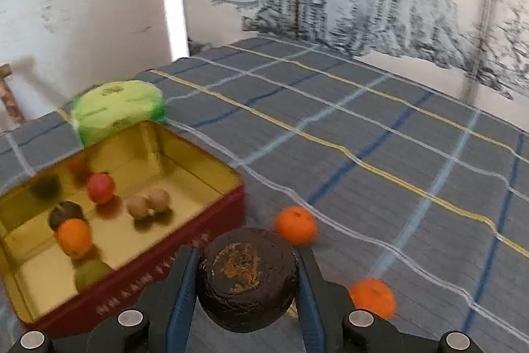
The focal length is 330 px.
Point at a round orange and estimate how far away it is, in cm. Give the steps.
Pixel: (294, 223)
Opposite edges: (280, 212), (314, 239)
Span in pixels = √((314 − 280)² + (239 − 212)²) = 43 px
Physical span ≈ 4.0 cm
Depth = focal length × physical span / span in pixels = 330 × 4.0 / 43 = 30.7 cm
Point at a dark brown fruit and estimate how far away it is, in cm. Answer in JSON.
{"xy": [246, 274], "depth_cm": 10.5}
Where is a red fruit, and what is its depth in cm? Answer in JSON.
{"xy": [100, 186], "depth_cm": 33.8}
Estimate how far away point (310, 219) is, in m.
0.298
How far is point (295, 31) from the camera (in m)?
0.876
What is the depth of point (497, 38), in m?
0.518
